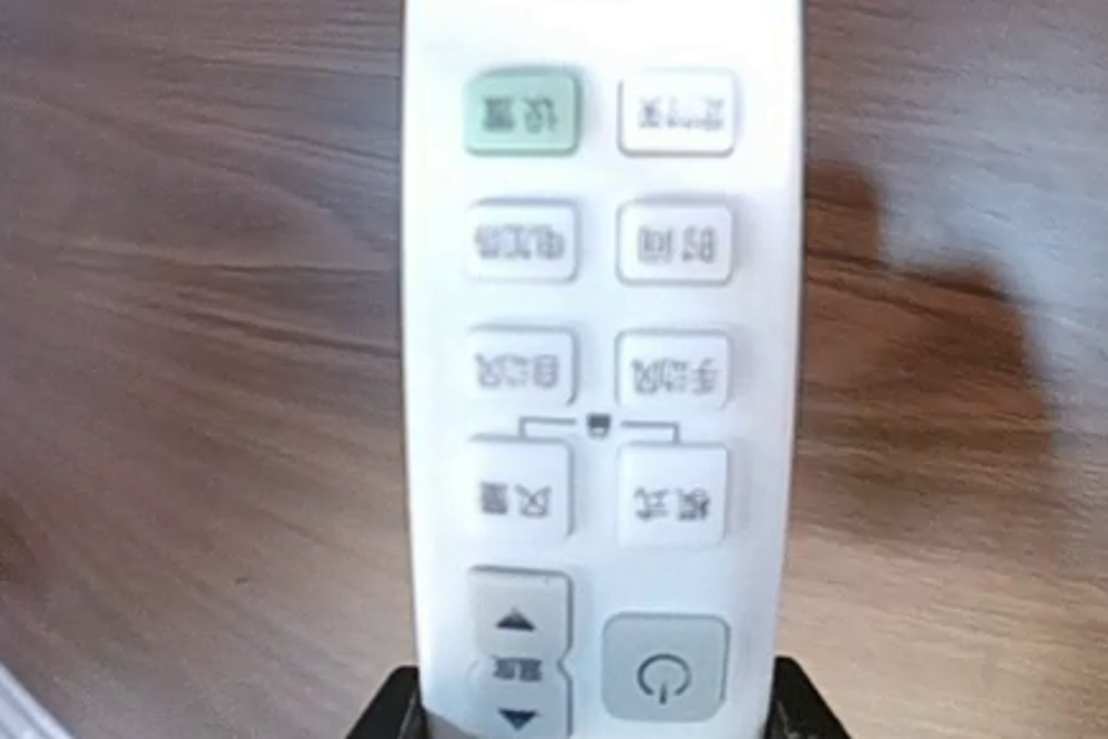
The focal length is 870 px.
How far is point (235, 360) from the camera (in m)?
0.276
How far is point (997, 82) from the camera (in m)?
0.177
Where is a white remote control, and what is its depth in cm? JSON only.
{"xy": [604, 110], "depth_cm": 7.1}
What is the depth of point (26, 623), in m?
0.346
